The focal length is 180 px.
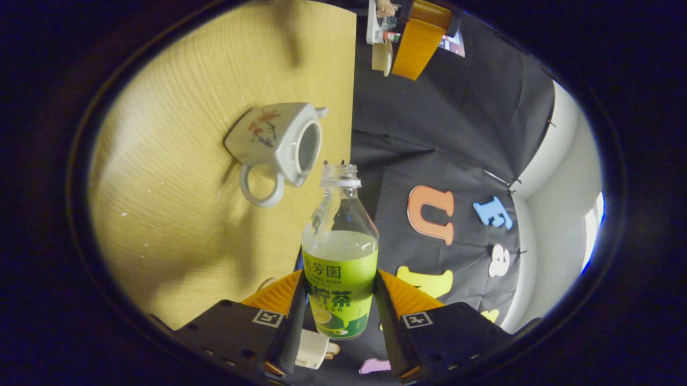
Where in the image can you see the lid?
[382, 57]

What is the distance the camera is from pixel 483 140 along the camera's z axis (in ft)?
2.756

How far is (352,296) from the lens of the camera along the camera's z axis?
10.4cm

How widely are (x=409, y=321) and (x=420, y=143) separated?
120.0cm

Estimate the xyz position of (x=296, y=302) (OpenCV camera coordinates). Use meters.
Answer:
(-0.030, 0.074, 0.085)

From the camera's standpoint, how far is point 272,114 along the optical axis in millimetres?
95

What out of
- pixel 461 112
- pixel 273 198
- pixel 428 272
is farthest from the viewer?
pixel 461 112

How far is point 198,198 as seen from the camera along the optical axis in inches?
3.37

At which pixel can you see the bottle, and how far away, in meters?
(340,257), 0.101 meters

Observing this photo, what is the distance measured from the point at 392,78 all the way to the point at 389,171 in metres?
0.606

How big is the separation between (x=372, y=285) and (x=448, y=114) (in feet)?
3.606

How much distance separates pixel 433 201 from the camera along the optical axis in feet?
2.823

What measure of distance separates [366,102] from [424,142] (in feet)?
1.606

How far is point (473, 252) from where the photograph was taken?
0.724 meters

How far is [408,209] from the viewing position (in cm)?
80.7

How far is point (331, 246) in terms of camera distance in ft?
0.343

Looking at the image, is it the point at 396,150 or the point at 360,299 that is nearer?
the point at 360,299

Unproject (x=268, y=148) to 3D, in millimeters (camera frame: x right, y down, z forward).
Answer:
(-42, -30, 85)

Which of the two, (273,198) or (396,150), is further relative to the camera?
(396,150)
